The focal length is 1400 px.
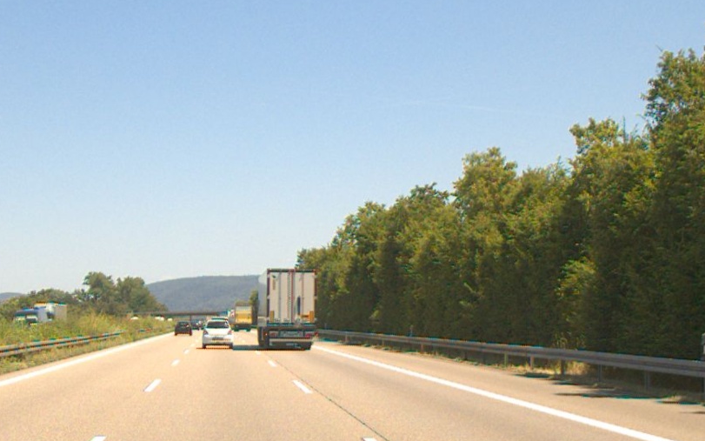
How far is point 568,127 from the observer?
52571mm

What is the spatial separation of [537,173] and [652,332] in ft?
88.9

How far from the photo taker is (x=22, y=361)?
143 ft

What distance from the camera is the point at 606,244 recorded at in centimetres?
4174

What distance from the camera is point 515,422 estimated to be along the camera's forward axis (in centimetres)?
2123

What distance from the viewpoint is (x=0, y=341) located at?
42.3m

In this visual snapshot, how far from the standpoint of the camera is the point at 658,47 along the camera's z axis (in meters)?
41.3

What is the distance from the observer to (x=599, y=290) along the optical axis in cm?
4144

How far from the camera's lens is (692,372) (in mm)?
29810

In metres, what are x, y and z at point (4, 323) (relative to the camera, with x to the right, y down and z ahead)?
(-11.33, 3.17, 45.04)

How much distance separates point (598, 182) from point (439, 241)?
3421 cm

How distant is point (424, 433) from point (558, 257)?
32.0 meters

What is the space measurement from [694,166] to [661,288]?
11.2ft

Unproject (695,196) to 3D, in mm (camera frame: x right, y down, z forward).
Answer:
(8039, -512, 33796)

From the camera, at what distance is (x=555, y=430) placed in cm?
2016

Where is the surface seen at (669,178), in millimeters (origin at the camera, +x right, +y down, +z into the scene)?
(7977, -982, 36229)

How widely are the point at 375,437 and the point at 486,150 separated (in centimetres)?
5435
